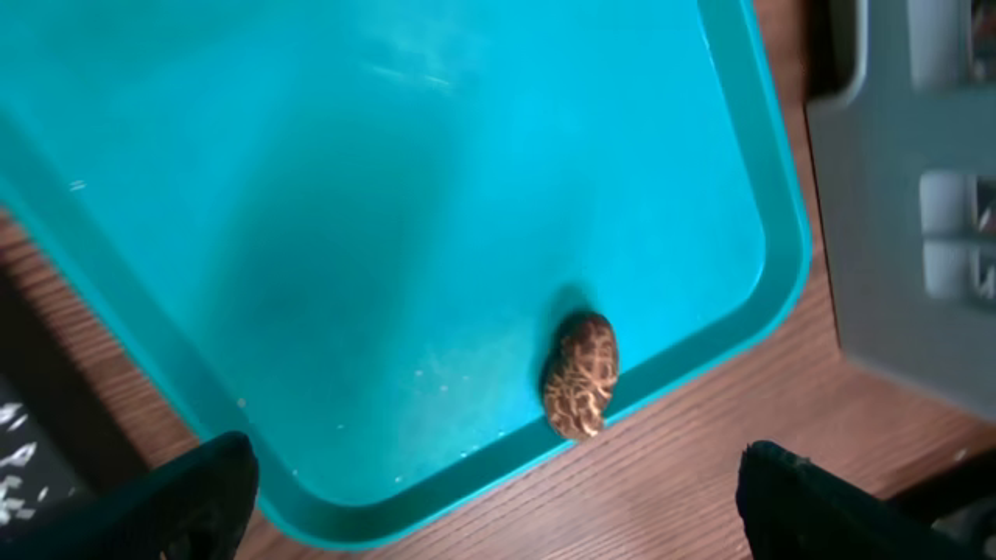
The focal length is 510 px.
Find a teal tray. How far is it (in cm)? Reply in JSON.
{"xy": [333, 187], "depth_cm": 21.9}
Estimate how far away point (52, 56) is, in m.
0.19
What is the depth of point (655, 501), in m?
0.31
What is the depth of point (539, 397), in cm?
26.8
